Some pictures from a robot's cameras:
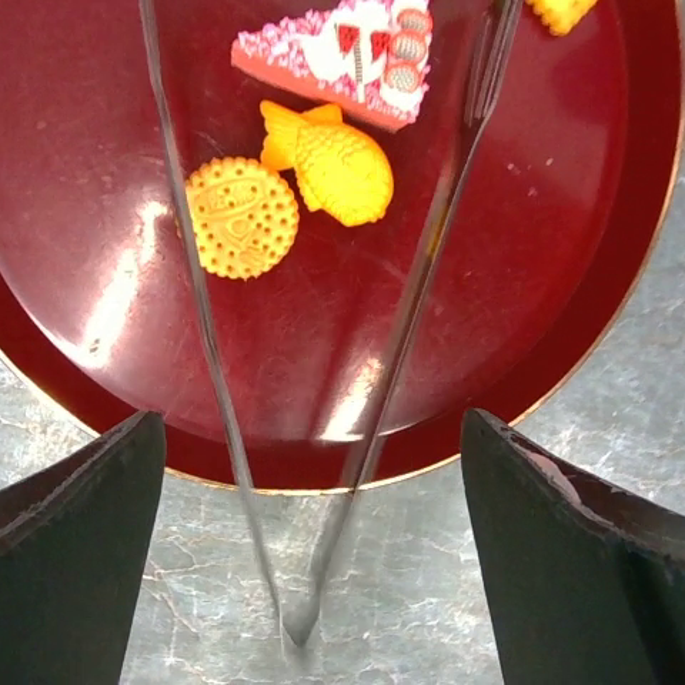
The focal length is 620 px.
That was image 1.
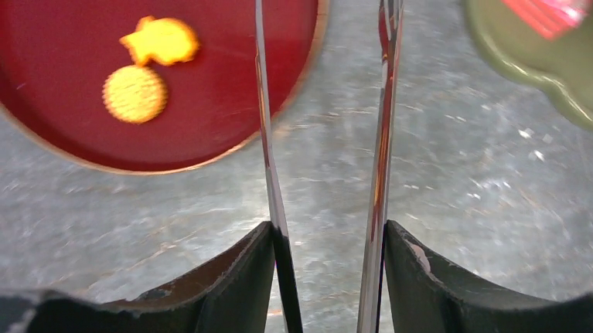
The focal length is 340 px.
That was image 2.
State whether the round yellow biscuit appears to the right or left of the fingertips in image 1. Left
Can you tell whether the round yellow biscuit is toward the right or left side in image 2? Left
